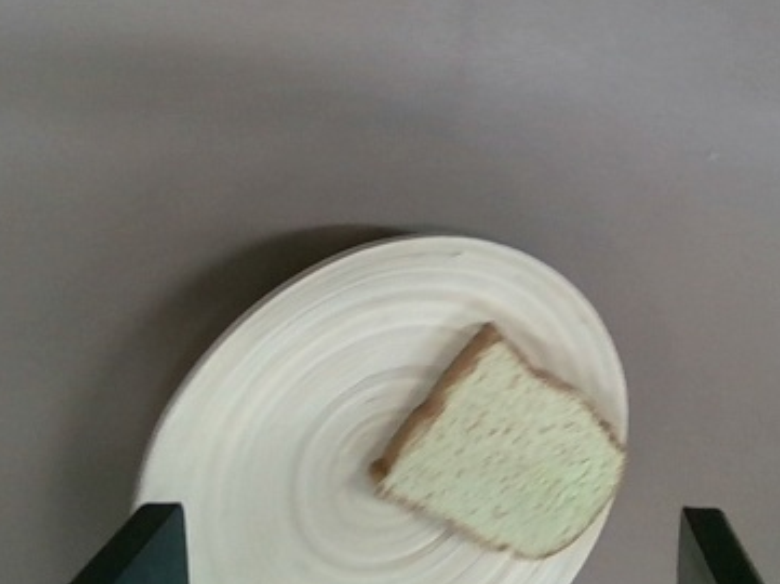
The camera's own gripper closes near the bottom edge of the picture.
Where does the plate @ (284, 580) sit laterally compared with the fingertips? Measure in inches. Count right as positive.
Answer:
-4.1
How far laterally do the gripper fingers have to travel to be aligned with the bread @ (502, 453)? Measure in inches. Positive means right.
Answer:
0.8
What's the forward offset of the plate @ (284, 580) from the fingertips along the tool axis? Measure in inches.
Answer:
11.9
Point the gripper at the plate @ (284, 580): going by the camera picture, up or down?
Answer:
down
how far forward must the claw go to be level with the bread @ (502, 453)
Measure in inches.
Answer:
13.3
